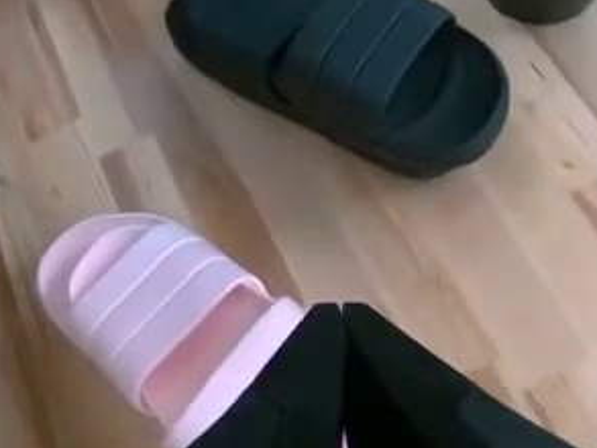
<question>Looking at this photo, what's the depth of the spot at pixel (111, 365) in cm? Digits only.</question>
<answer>36.8</answer>
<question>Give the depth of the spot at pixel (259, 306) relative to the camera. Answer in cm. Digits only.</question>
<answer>36.5</answer>
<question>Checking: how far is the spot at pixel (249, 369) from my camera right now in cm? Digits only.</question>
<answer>31.7</answer>
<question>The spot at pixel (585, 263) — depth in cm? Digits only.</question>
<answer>40.9</answer>
